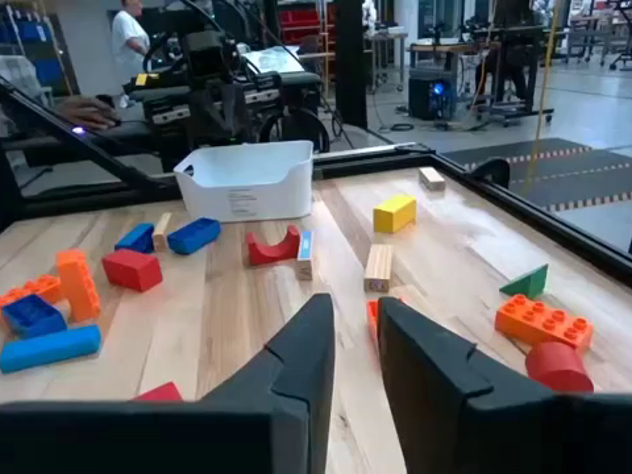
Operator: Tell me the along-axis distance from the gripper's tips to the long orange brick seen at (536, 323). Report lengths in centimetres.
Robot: That'd be 19.4 centimetres.
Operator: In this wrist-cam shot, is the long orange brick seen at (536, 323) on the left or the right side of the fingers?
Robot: The answer is right.
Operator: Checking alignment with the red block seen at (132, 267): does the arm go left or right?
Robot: I'm going with left.
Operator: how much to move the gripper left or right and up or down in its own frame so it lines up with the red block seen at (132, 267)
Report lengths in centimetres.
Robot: It's 20.8 centimetres to the left and 13.0 centimetres down.
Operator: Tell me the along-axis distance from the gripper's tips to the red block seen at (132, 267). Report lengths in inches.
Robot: 12.4 inches.
